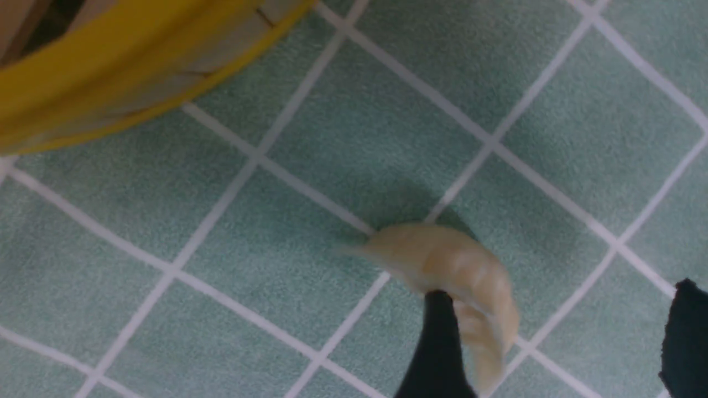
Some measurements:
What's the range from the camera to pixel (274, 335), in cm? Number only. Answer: 14.3
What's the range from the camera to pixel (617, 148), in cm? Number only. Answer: 14.1
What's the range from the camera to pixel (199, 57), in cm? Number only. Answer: 7.8
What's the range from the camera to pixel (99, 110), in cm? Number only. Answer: 7.3
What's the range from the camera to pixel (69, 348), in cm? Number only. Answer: 13.8
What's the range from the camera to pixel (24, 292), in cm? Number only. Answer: 13.3
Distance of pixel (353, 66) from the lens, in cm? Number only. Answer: 12.8
